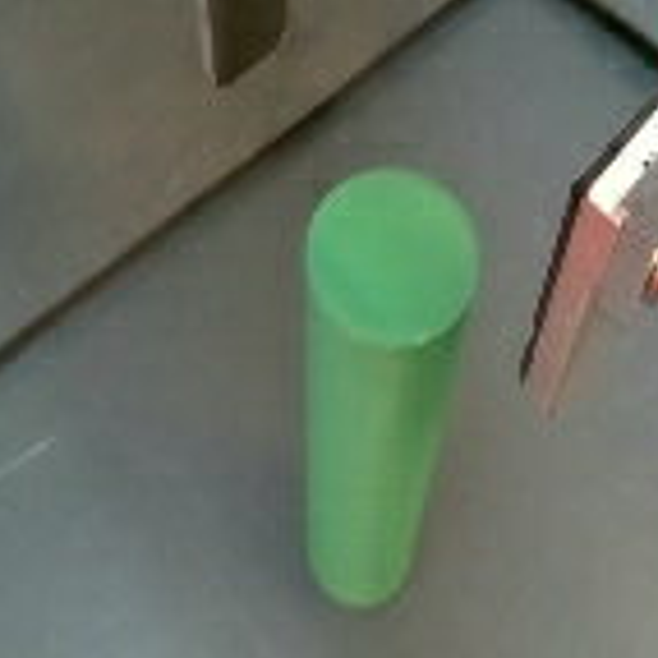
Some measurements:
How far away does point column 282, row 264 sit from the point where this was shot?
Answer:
263 millimeters from the camera.
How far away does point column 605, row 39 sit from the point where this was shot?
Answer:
326 millimeters from the camera.
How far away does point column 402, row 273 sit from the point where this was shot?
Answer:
134 millimeters from the camera.
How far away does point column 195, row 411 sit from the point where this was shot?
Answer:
235 millimeters from the camera.
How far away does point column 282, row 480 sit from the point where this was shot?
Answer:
224 millimeters from the camera.
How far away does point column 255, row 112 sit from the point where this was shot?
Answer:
276 millimeters from the camera.
